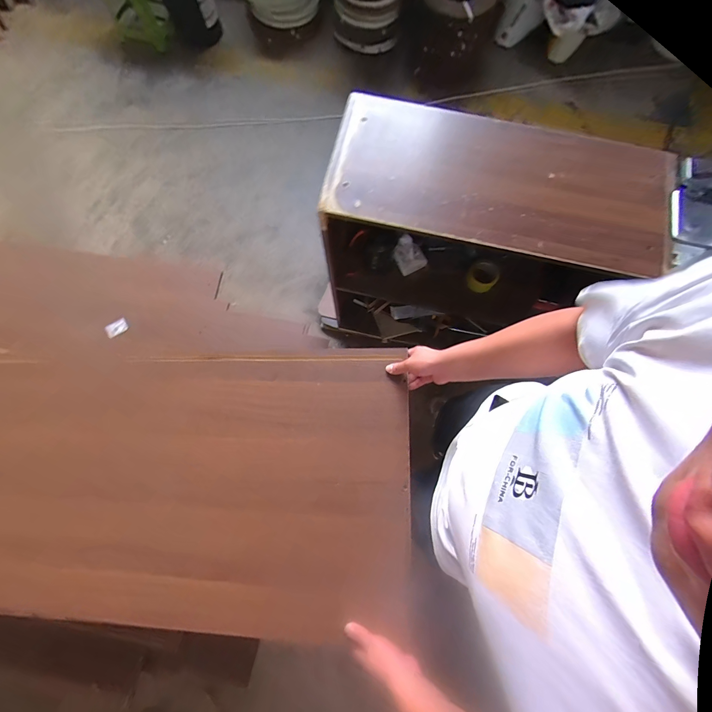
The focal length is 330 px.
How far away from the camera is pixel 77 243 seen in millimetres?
1565

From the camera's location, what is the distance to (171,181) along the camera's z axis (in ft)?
5.57

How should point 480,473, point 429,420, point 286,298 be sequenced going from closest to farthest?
1. point 480,473
2. point 429,420
3. point 286,298

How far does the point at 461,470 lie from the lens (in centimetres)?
43.5

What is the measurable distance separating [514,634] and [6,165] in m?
2.71

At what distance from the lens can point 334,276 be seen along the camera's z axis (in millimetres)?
1146

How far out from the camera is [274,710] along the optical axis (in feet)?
4.12

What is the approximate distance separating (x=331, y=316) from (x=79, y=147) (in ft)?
5.01

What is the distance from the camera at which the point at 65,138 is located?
64.69 inches

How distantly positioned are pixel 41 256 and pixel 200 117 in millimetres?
1232

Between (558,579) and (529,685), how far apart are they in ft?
0.27

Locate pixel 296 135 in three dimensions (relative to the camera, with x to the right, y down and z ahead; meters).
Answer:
(-0.279, -1.028, 1.536)

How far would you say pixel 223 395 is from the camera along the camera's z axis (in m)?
0.78

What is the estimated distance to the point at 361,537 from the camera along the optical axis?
695 millimetres

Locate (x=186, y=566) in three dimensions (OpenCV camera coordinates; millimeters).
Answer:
(-356, 442, 691)

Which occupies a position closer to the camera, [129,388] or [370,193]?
[370,193]

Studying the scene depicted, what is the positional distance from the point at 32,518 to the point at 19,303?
63.8 centimetres

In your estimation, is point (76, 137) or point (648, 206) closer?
point (648, 206)

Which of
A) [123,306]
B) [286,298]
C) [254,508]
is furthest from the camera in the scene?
[286,298]

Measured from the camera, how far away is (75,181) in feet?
5.36

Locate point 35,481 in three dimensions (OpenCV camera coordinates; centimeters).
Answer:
(-78.3, 30.7, 80.5)

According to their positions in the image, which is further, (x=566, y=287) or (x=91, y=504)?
(x=566, y=287)

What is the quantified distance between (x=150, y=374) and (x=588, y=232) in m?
1.12
